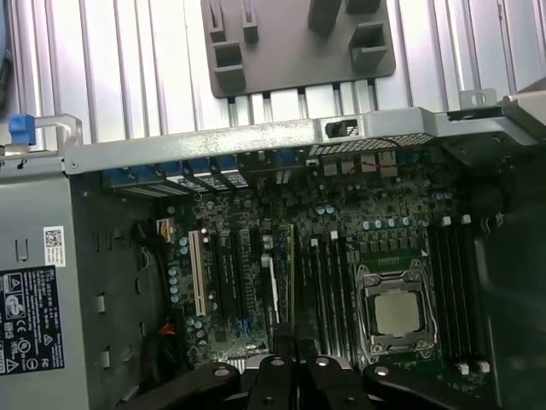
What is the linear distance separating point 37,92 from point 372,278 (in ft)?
1.397

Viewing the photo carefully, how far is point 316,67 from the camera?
0.375 meters

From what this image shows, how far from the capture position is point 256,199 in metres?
0.357

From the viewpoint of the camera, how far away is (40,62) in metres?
0.384

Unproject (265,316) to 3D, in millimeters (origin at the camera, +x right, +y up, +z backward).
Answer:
(-6, -109, -347)

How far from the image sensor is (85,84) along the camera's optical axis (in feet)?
1.260

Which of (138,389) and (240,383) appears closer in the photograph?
(240,383)

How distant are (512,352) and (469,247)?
0.103 m

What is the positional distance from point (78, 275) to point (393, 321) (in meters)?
0.288

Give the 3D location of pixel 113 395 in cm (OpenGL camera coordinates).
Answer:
(-11.2, -13.1, -23.7)

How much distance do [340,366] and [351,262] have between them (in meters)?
0.248

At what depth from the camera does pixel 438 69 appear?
1.245ft

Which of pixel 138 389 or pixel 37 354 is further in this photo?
pixel 138 389

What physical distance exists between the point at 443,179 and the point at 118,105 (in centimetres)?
36.8

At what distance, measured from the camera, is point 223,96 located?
1.240 ft

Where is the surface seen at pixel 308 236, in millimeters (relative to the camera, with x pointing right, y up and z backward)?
(38, -27, -353)

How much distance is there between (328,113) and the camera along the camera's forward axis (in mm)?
378

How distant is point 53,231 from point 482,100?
291 millimetres

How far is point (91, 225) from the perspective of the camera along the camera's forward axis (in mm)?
232

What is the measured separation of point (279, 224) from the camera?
35.5 centimetres

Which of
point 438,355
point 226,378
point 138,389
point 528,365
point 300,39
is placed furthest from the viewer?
point 300,39

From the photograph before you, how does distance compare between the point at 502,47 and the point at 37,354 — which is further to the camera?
the point at 502,47

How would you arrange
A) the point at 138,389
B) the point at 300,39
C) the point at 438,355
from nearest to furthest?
the point at 138,389 → the point at 438,355 → the point at 300,39
